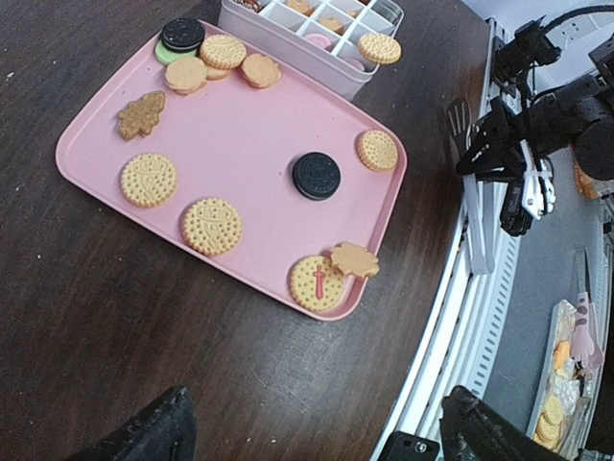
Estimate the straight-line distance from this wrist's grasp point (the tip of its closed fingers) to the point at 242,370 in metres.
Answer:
0.17

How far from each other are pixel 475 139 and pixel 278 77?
235 millimetres

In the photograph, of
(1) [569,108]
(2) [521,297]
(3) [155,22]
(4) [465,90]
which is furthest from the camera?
(4) [465,90]

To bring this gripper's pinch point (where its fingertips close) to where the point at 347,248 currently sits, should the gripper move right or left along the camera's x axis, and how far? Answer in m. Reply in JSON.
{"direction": "right", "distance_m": 0.028}

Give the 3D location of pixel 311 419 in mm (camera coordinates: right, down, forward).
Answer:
(-4, 158, 257)

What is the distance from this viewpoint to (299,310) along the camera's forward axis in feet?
0.91

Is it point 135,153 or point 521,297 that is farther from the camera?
point 521,297

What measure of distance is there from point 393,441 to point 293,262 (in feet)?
0.68

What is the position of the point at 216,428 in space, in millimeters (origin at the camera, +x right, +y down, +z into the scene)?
(-81, 154, 227)

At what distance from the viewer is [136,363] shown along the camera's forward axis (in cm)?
21.6

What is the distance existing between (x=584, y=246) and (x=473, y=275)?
1.147ft

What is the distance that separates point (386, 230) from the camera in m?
0.33

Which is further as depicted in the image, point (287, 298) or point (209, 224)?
point (287, 298)

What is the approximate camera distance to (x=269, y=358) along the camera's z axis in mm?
257

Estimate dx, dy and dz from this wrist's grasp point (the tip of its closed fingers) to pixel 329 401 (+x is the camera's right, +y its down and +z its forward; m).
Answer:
(0.011, 0.092, 0.174)

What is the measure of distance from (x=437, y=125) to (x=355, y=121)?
138 mm

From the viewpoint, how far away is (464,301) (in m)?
0.35

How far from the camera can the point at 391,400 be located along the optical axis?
11.41 inches

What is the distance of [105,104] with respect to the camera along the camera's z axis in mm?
240

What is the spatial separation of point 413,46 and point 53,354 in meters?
0.58

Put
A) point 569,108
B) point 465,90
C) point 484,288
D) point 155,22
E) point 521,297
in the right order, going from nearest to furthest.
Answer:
point 569,108
point 155,22
point 484,288
point 521,297
point 465,90

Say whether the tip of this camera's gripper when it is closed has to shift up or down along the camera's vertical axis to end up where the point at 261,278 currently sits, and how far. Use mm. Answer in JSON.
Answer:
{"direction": "up", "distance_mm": 22}

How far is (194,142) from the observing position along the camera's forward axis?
0.27 metres

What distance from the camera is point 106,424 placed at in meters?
0.19

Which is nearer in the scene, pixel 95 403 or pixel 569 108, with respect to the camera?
pixel 95 403

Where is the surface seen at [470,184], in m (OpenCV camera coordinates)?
(0.192, -0.069, 0.367)

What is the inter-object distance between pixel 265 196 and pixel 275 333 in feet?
0.39
